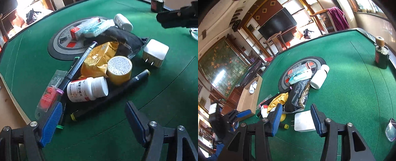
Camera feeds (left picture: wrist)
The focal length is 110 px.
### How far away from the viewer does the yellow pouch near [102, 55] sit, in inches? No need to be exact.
Around 6 in.

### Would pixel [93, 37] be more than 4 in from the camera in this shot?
Yes.

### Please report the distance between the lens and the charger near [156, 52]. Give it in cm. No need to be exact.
Around 18 cm.

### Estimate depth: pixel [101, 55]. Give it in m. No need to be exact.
Around 0.17 m.

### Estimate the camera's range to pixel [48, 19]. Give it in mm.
Around 452 mm.

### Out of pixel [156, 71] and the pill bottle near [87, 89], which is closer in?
The pill bottle near [87, 89].

